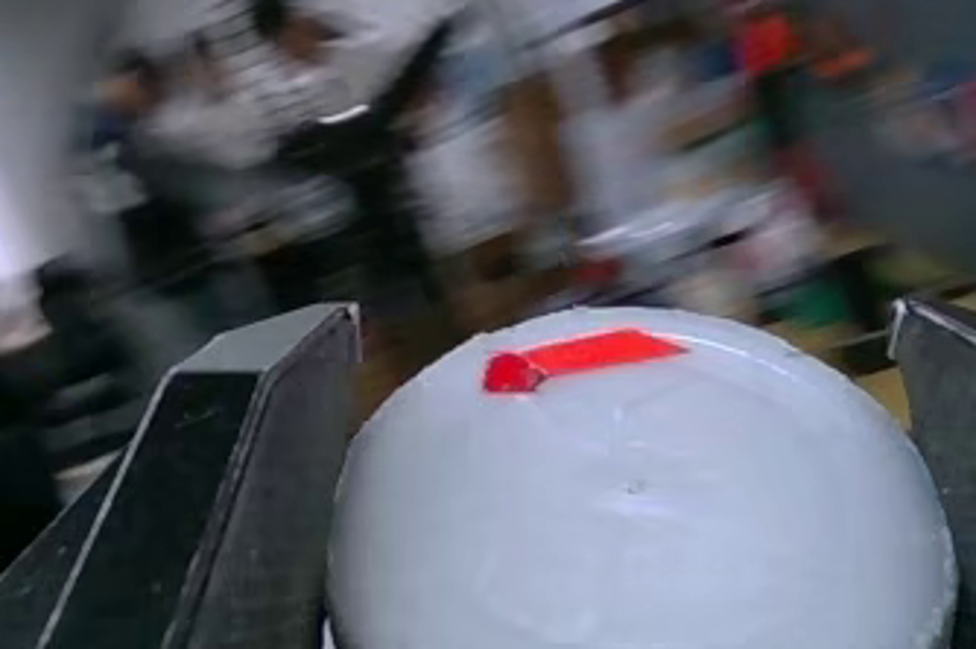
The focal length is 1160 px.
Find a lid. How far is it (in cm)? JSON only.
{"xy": [641, 577], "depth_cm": 8.0}
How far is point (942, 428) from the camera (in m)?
0.09
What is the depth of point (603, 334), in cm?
10.3
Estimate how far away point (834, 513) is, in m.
0.09
